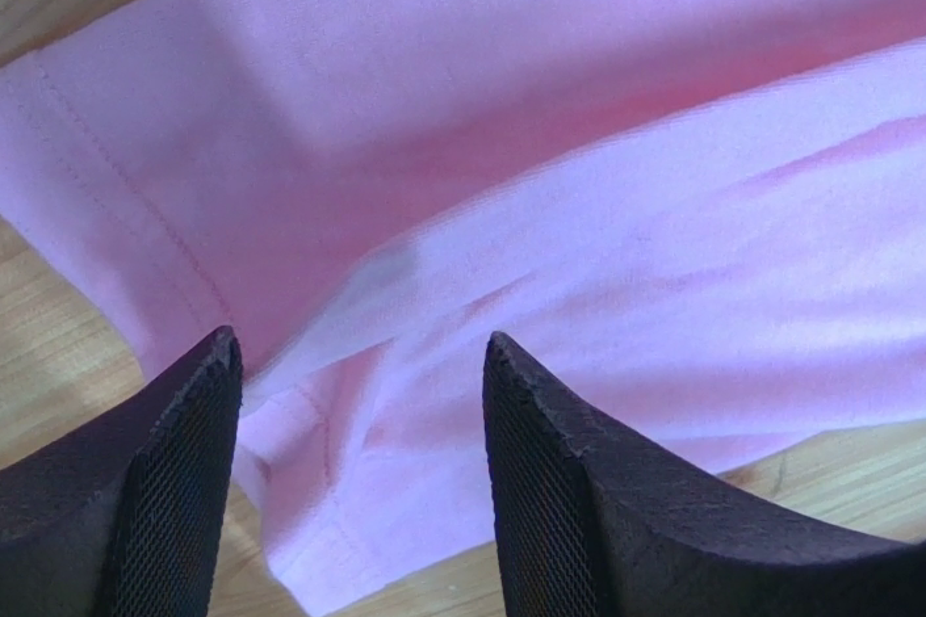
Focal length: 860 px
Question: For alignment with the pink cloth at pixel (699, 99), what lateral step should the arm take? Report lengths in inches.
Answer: Right: 2.7 in

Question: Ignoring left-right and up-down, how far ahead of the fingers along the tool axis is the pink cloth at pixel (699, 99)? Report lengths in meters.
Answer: Around 0.054 m

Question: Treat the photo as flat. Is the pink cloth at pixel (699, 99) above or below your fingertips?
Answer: Above

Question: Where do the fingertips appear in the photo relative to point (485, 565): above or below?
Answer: Above

